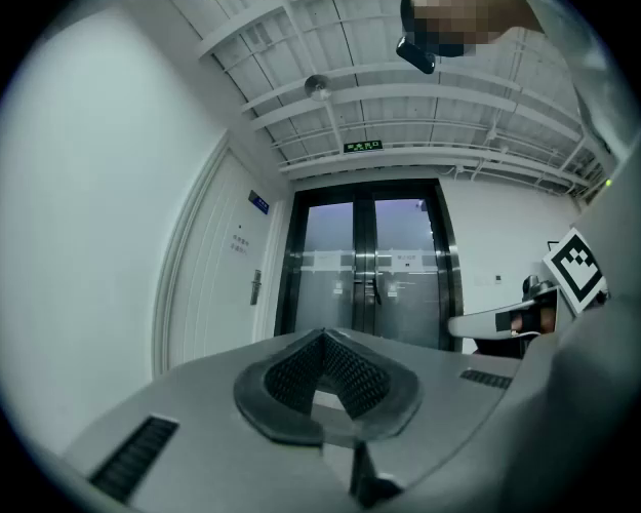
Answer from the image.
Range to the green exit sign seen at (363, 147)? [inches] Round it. roughly 44 in
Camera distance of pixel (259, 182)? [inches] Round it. roughly 56 in
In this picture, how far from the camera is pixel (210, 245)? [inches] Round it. roughly 38 in
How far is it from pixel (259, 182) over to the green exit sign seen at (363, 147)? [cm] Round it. roughly 103 cm
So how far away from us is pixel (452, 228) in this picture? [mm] roughly 1308 mm
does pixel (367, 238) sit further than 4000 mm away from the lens nope
